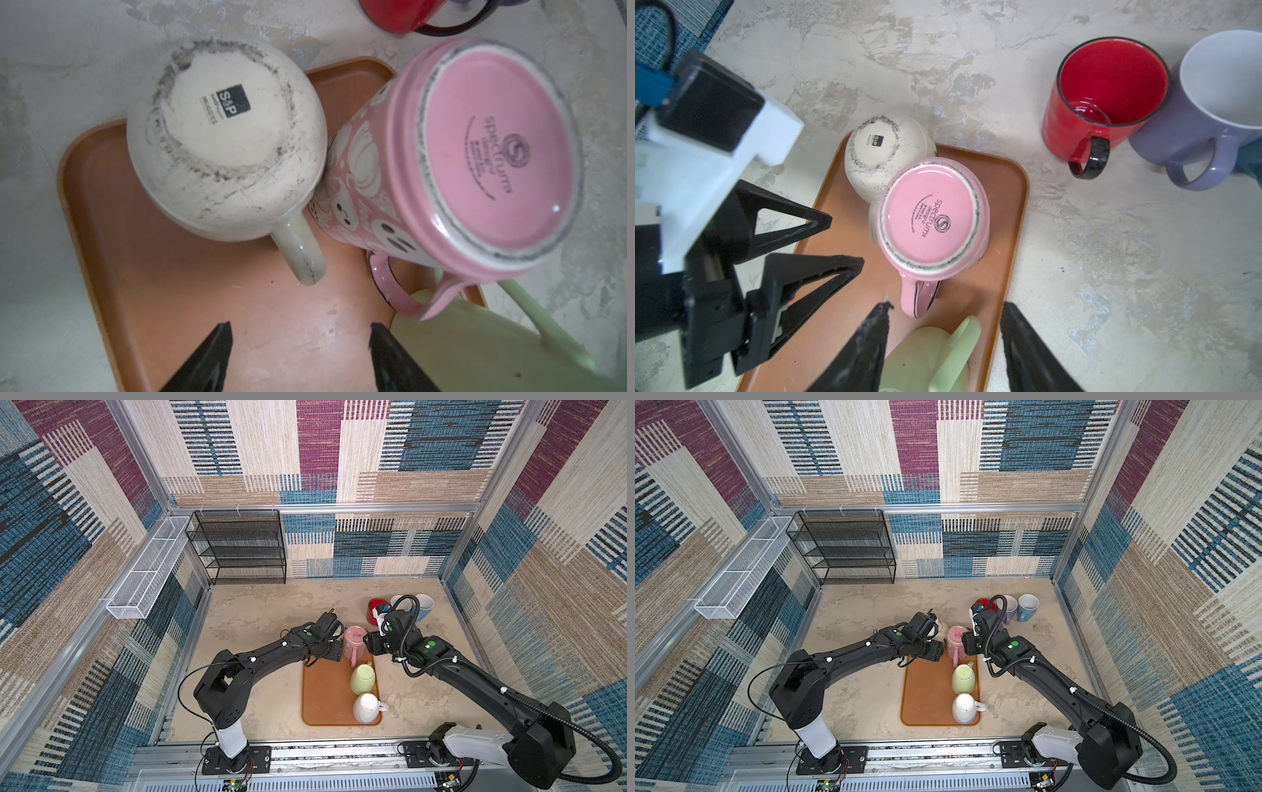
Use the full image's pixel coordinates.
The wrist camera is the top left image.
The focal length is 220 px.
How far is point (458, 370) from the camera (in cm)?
12.7
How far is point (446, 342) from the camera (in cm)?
13.9
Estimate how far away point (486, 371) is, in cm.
11.7
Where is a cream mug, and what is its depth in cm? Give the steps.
Pixel: (224, 135)
Opposite edges: (131, 159), (325, 160)
Span in the image = √((325 - 131)² + (160 - 159)²) = 194 px
True span ≈ 7.9 cm
Depth = focal length · true span / span in the image = 220 · 7.9 / 194 = 9.0 cm
